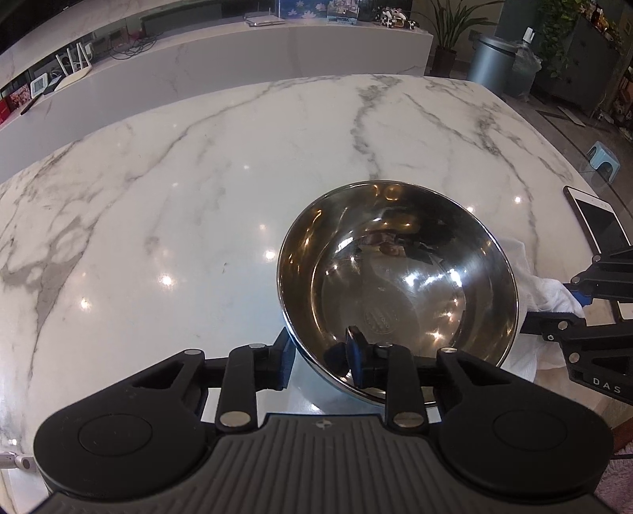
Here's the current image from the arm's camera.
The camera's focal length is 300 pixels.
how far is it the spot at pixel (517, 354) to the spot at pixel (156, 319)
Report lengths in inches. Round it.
10
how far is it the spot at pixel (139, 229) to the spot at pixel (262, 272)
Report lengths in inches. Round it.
5
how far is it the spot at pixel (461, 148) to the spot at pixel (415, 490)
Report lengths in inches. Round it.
15
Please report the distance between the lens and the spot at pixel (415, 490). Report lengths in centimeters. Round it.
4
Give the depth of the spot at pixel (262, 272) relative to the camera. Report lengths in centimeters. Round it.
22
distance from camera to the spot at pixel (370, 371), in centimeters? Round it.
10
